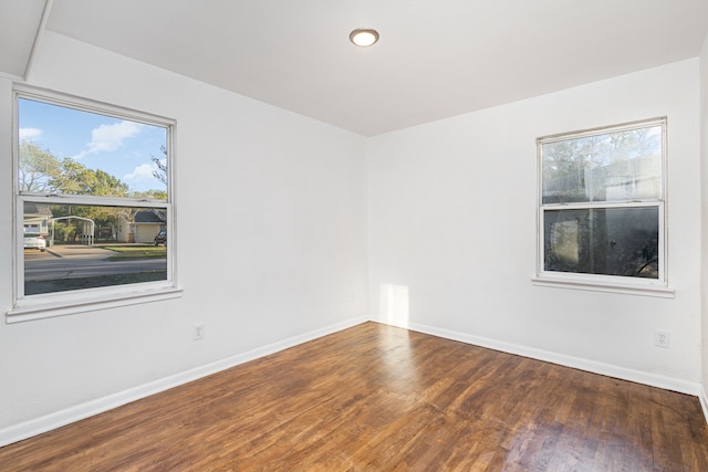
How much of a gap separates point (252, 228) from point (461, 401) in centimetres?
237

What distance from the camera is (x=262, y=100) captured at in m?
3.33

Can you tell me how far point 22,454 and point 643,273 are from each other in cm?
452

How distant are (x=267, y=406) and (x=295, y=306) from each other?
1.37 metres

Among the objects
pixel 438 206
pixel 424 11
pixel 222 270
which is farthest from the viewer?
pixel 438 206

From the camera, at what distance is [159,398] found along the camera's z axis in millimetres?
2549

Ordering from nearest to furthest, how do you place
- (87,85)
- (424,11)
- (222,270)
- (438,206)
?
(424,11) < (87,85) < (222,270) < (438,206)

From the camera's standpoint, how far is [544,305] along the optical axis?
325 cm

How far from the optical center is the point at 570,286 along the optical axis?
3.09 m

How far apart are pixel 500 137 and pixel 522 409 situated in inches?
99.9

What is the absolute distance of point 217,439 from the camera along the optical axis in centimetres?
206

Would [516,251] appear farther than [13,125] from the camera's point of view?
Yes

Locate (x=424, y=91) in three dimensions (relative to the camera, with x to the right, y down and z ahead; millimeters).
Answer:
(654, -1349, 3133)

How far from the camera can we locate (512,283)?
3.44 m

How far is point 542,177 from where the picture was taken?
3.32 meters

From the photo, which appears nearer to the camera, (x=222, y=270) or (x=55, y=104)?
(x=55, y=104)

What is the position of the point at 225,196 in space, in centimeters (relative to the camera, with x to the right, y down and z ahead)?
(-119, -37, 311)

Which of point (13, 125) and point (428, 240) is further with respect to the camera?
point (428, 240)

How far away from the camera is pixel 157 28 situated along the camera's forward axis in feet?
7.00

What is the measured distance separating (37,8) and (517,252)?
3.79 metres

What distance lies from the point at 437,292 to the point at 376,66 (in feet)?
8.42

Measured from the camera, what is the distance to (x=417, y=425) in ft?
7.21

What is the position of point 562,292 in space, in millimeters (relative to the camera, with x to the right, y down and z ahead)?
(1947, 527, 3143)
